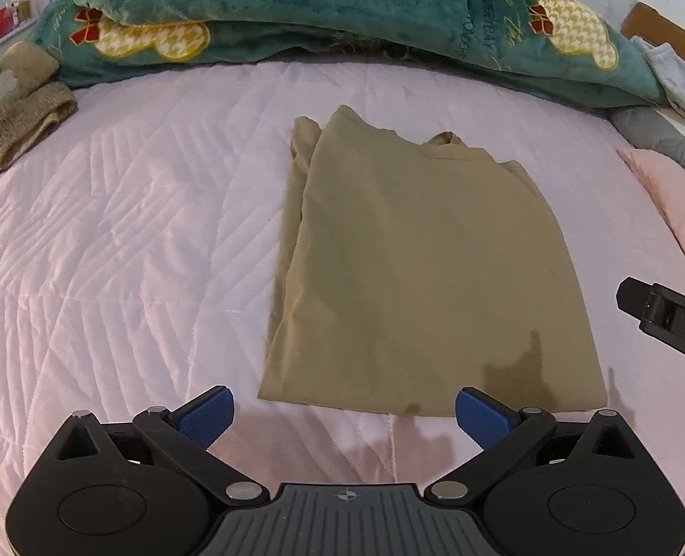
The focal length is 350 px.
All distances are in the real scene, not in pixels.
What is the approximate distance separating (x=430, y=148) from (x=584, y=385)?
295 mm

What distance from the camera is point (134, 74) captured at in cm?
47.9

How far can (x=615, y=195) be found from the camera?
0.450 meters

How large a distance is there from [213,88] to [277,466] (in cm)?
51.0

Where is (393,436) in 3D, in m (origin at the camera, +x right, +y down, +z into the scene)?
(0.032, 0.100, 0.204)

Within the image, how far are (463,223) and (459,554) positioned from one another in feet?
0.983

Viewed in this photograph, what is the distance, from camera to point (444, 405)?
0.712ft

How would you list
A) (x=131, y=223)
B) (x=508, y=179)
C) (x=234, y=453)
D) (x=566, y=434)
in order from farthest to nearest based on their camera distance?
(x=508, y=179)
(x=131, y=223)
(x=234, y=453)
(x=566, y=434)

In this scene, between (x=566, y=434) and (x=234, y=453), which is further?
(x=234, y=453)

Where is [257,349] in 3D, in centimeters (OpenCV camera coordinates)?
(-5.8, 4.8, 23.1)

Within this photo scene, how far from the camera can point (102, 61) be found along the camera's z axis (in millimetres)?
435

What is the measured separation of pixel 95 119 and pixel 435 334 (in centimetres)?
55.5

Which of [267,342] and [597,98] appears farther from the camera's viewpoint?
[597,98]

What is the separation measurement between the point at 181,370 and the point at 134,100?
1.526 ft

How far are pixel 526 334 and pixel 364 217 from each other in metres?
0.167

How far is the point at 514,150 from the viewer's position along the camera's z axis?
0.453m

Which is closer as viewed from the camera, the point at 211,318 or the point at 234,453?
the point at 234,453

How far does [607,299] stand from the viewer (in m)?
0.305

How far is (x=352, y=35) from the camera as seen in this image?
1.758 feet

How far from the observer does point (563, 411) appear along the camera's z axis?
0.222 metres

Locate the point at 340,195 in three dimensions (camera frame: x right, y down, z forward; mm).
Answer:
(-2, -73, 305)

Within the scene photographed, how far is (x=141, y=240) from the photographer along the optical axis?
0.901ft

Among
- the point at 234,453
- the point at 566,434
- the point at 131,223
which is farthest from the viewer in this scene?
the point at 131,223
